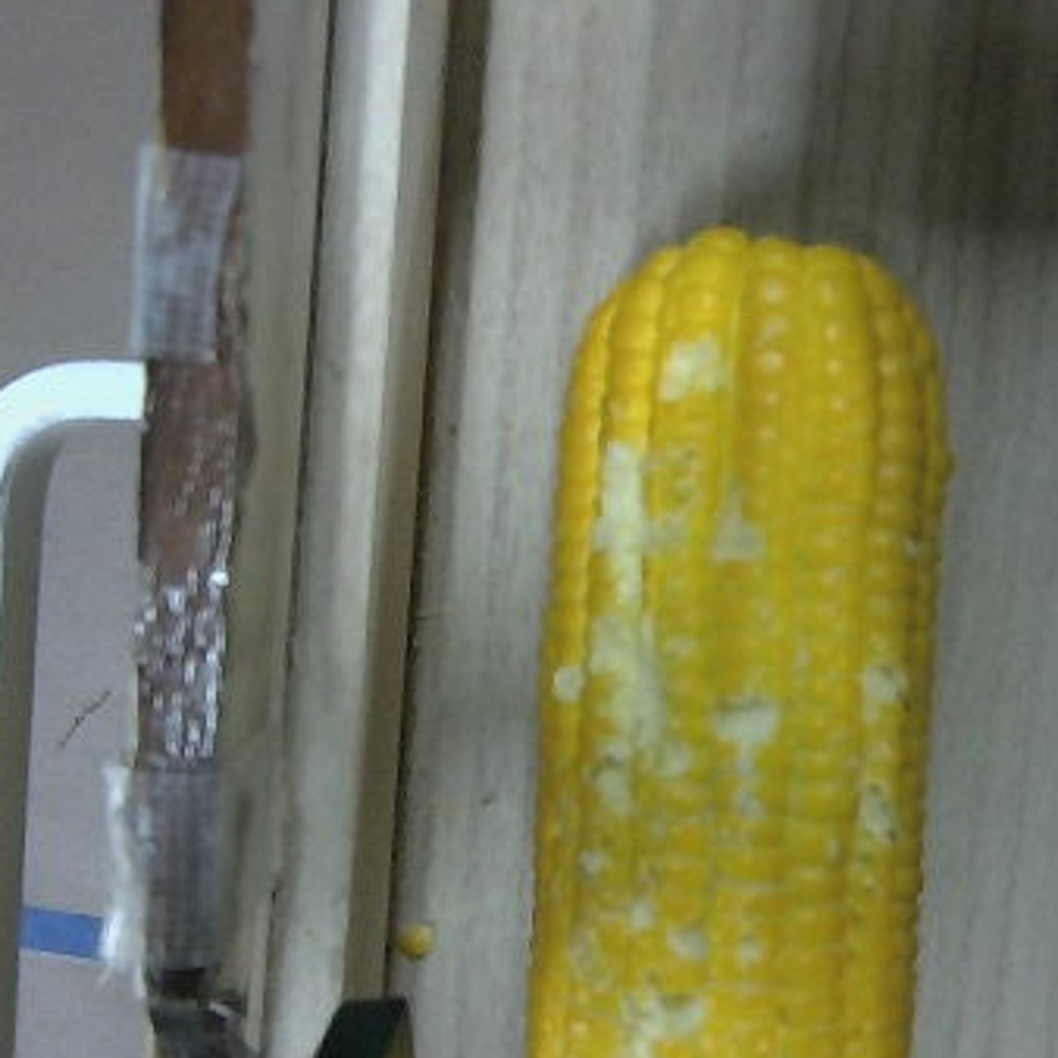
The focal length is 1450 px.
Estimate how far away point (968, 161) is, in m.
0.219
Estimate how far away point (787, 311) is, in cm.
17.5
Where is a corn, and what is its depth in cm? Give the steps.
Pixel: (752, 430)
Endpoints: (547, 742), (922, 767)
Size in the image = sqrt((922 - 547)^2 + (767 - 742)^2) = 376 px
Physical size: about 4.7 cm
Depth = focal length * physical size / size in the image = 1450 * 4.7 / 376 = 18.1 cm
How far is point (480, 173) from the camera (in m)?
0.214
